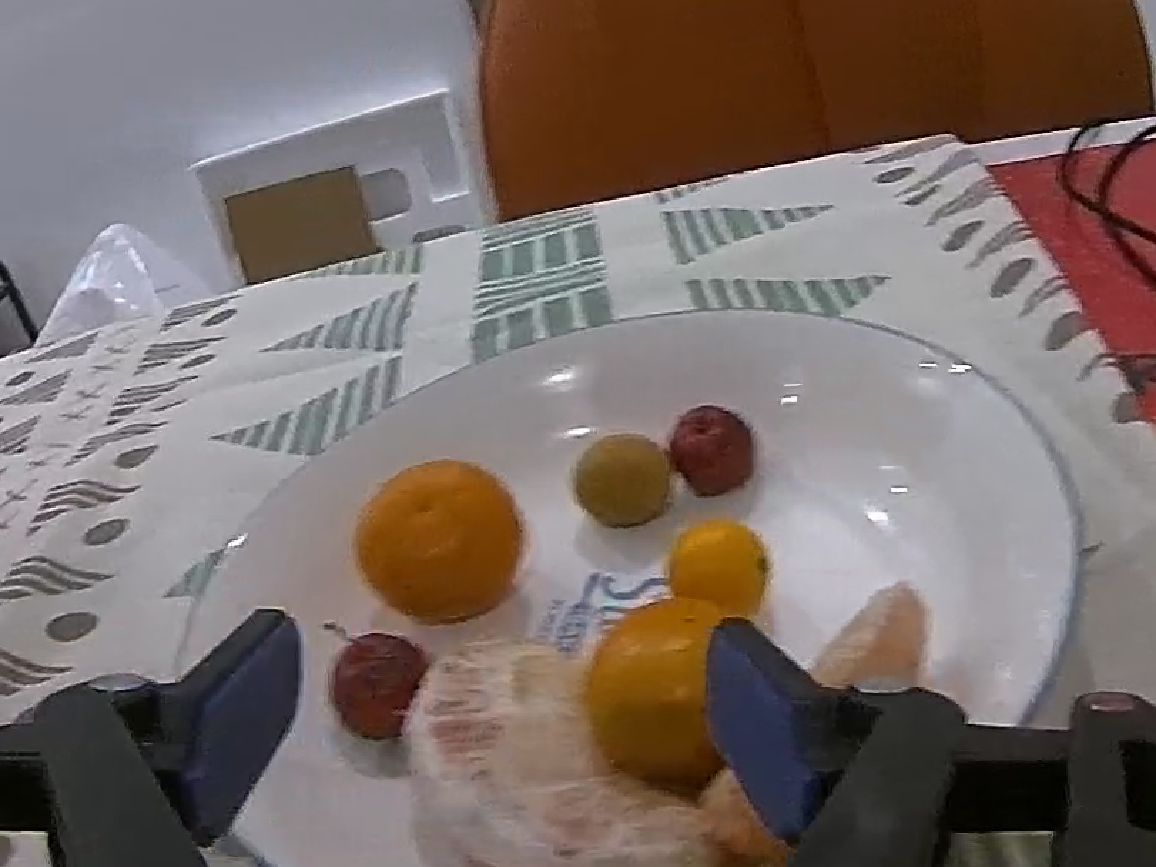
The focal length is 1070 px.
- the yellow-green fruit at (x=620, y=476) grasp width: 2.6 cm
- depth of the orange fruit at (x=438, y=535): 26.6 cm
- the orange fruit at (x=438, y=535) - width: 4.3 cm
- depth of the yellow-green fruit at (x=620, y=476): 28.7 cm
